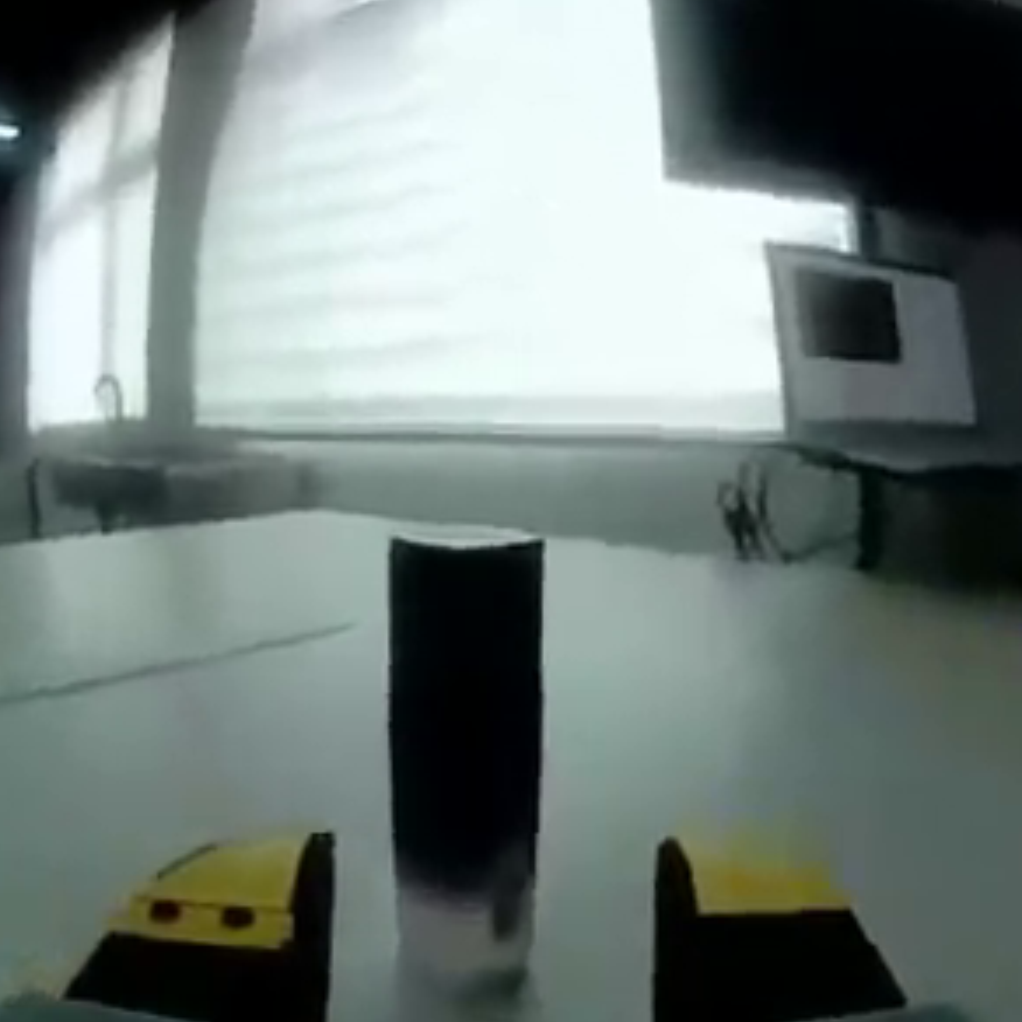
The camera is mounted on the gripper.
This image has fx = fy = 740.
If x-coordinates increased from the right edge toward the left edge, would the bottle @ 463,754 have a higher x-coordinate than the dark screen?
A. no
B. yes
Answer: B.
If a reach ended at the dark screen instead of the bottle @ 463,754, which way must the arm go to fix it, right or left?
A. left
B. right
Answer: A.
If the items were listed from top to bottom as they appear in the image, would the bottle @ 463,754 come before the dark screen?
A. no
B. yes
Answer: A.
